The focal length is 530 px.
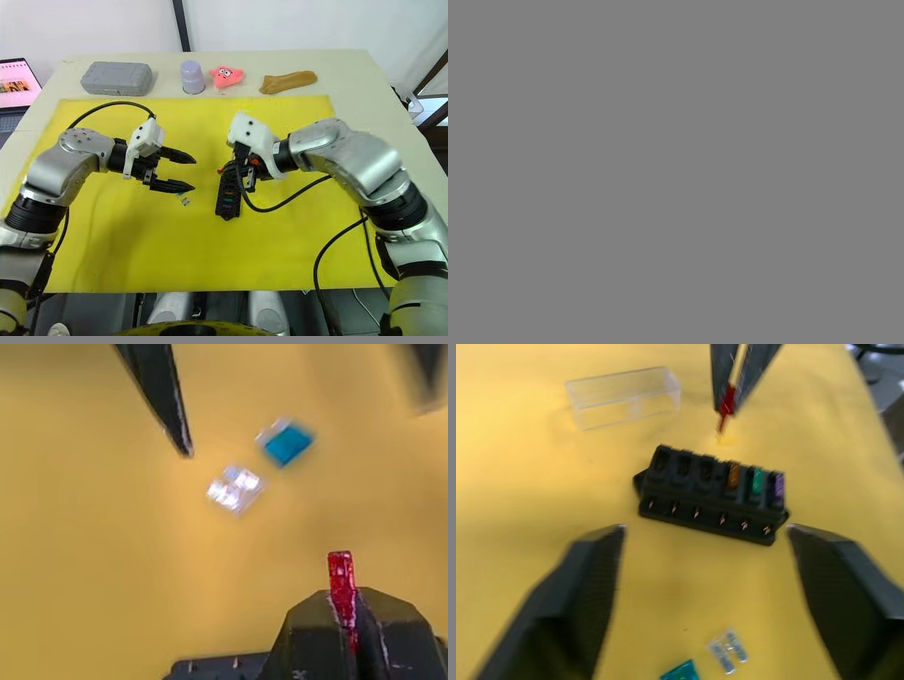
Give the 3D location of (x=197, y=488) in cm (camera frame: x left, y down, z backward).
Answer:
(1.0, -1.0, -21.9)

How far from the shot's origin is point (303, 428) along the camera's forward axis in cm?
22.2

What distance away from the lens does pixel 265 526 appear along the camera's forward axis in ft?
0.673

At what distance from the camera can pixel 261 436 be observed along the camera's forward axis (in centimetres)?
22.4

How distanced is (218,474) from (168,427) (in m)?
0.091

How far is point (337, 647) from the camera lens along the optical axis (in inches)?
2.70

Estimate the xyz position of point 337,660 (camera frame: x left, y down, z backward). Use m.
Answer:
(-0.015, 0.019, -0.067)

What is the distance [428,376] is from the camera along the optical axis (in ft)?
0.419

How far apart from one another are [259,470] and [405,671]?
158 mm

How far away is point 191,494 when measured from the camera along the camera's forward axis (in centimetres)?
21.8

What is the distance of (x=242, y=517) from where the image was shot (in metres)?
0.209

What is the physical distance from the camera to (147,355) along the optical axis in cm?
12.4

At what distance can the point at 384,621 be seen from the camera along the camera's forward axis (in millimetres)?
73

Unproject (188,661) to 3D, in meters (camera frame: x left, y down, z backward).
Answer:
(0.011, 0.048, -0.170)

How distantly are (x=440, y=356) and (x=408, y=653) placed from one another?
0.285ft
